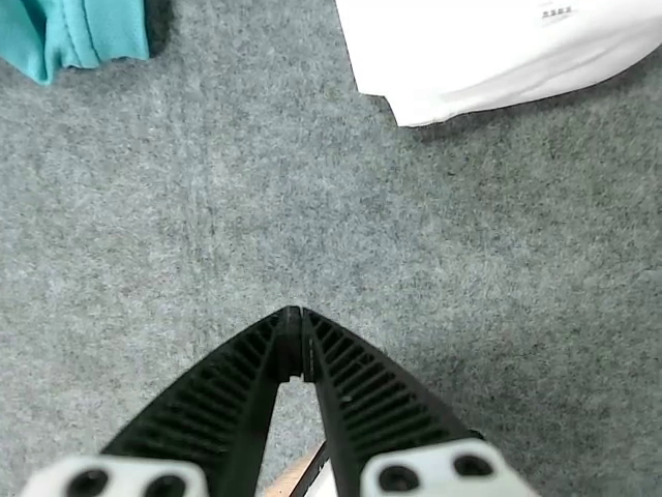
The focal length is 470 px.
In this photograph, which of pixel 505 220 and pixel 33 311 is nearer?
pixel 505 220

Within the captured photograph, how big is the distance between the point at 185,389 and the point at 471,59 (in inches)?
5.38

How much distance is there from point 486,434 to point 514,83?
0.145 metres

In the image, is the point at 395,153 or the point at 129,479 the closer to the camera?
the point at 129,479

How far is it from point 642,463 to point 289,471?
15.7cm

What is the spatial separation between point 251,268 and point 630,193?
0.153 m

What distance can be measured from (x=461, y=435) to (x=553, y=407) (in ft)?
0.484

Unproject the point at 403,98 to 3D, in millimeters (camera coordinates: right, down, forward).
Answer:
(30, -51, 167)

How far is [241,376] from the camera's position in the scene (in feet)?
0.329

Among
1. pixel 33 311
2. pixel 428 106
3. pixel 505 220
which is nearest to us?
pixel 428 106

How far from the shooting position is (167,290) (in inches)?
8.17

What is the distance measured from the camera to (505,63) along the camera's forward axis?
0.508 feet

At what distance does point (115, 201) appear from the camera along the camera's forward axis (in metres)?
0.200

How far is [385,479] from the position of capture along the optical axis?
70 millimetres

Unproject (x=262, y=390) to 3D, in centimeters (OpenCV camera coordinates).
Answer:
(-1.2, 3.1, 10.0)

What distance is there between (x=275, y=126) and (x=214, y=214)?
4.5 cm

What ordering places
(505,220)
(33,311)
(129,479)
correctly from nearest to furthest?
(129,479), (505,220), (33,311)

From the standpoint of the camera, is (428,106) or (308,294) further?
(308,294)

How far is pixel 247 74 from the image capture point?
18.4cm

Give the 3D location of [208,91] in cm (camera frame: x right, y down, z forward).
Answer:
(-4.4, -6.0, 18.7)

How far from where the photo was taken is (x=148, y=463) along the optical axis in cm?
7.3

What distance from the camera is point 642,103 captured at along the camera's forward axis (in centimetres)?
17.3

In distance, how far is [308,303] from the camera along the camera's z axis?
202mm
